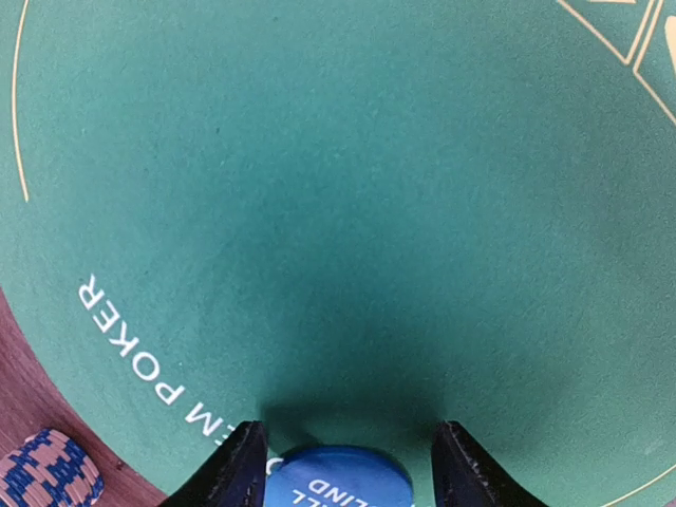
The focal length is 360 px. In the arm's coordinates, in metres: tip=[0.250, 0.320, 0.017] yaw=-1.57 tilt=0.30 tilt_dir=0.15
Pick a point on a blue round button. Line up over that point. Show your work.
Blue round button: pixel (340, 482)
Spot straight below the gripper: (349, 435)
Error right in the image ≈ -0.003 m
Error up in the image ≈ -0.017 m
Image right, in the arm's axes = (cos(yaw), sin(yaw)) = (cos(-1.57), sin(-1.57)) = (0.001, -1.000)
Image up, in the arm's axes = (-sin(yaw), cos(yaw)) = (1.000, 0.001)
Move = error right · image right + error up · image up = -0.003 · (0.001, -1.000) + (-0.017) · (1.000, 0.001) = (-0.017, 0.003) m
New position = tip + move = (0.250, 0.320) + (-0.017, 0.003) = (0.233, 0.323) m
Distance to move = √((-0.017)² + 0.003²) = 0.017 m
Lined up already (within 0.02 m)? 0.017 < 0.02, so yes
